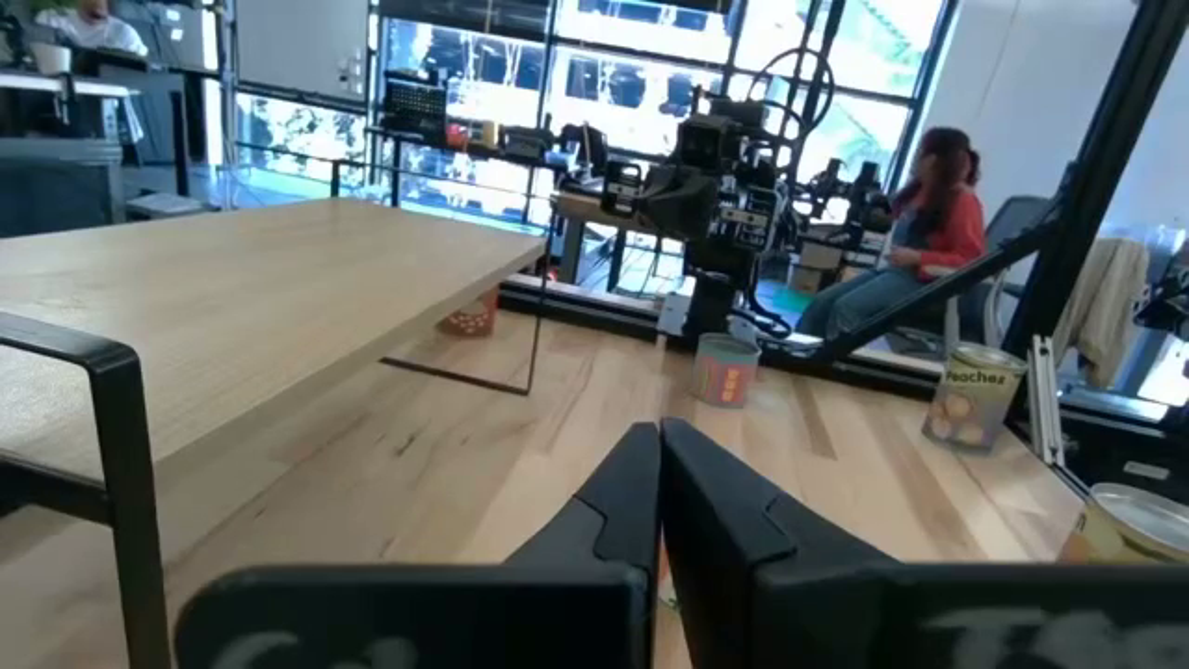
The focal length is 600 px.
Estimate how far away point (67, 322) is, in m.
0.215
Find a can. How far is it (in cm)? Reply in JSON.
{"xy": [985, 372], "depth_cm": 58.1}
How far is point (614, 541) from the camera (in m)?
0.062
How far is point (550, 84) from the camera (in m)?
3.883
